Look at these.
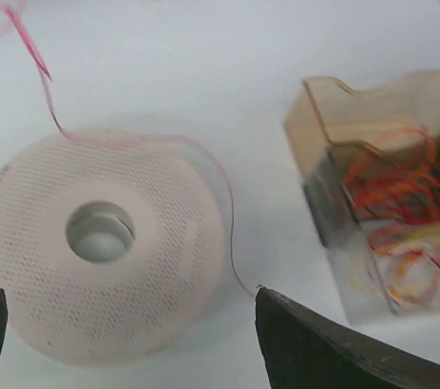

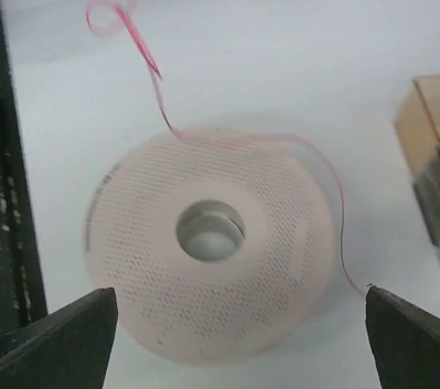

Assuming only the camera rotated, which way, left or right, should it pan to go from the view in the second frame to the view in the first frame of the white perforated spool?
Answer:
right
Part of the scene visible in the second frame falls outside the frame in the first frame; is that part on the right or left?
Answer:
left
